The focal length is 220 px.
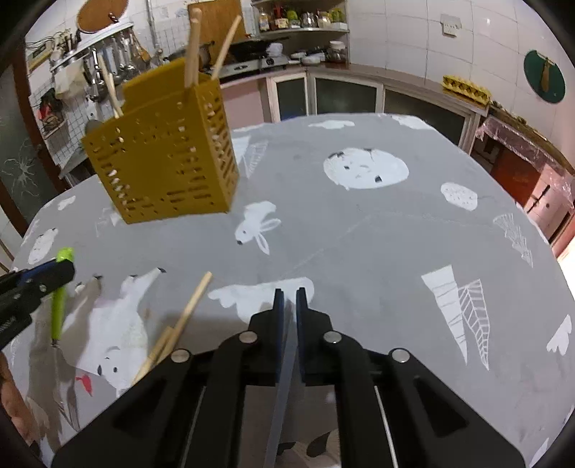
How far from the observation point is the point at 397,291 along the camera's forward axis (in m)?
0.148

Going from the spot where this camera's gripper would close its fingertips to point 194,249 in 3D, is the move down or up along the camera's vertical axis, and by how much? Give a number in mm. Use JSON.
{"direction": "up", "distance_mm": 25}

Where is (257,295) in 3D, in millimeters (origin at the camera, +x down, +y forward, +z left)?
(43, 158, 23)

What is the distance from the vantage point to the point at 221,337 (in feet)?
0.453

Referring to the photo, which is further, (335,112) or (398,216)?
(335,112)

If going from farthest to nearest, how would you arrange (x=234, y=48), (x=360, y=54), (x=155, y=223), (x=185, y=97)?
(x=360, y=54), (x=234, y=48), (x=155, y=223), (x=185, y=97)

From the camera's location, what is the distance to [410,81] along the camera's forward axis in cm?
79.7

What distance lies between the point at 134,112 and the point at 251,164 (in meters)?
0.165

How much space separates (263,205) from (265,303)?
0.105m

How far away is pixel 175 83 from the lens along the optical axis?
17.8 centimetres

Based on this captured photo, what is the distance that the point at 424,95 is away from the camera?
0.736 m

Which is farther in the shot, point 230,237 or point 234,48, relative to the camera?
point 234,48

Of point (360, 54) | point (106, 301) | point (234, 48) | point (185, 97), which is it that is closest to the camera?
point (185, 97)

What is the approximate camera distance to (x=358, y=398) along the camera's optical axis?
4.7 cm

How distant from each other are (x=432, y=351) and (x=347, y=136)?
0.995ft

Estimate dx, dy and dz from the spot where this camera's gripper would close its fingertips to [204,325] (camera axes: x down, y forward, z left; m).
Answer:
(0.028, 0.015, 0.062)

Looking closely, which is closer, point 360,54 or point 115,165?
point 115,165

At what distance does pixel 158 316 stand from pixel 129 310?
0.036 metres

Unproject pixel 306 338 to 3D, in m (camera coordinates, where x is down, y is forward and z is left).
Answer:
(0.040, 0.081, -0.007)

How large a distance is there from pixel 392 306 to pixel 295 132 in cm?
29.0

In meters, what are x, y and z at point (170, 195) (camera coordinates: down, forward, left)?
(-0.043, 0.204, 0.123)

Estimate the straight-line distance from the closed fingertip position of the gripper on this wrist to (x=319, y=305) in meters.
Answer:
0.031

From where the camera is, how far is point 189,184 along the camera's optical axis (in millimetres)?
197

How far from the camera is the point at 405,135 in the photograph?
31.5cm

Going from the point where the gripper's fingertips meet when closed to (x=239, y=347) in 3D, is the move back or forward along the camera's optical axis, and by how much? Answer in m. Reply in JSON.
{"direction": "back", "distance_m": 0.058}

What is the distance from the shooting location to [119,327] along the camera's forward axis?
0.140m

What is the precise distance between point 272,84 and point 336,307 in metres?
1.332
